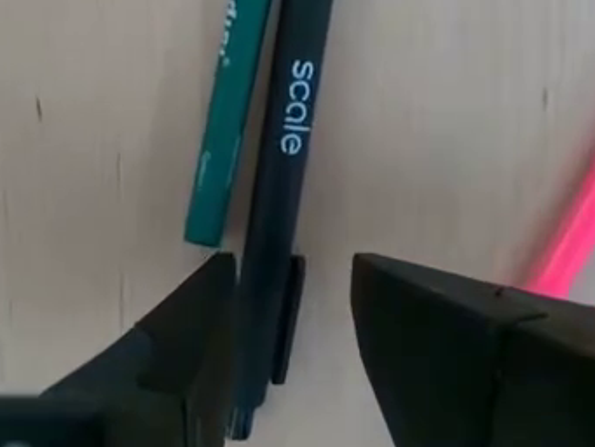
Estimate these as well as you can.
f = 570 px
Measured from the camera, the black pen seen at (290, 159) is 11.1 cm away.
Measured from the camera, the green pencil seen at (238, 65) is 10.7 cm away.
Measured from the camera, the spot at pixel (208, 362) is 7.2 cm away.
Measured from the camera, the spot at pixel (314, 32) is 10.7 cm away.
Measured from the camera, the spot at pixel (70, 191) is 11.8 cm away.
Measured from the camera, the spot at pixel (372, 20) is 11.7 cm away.
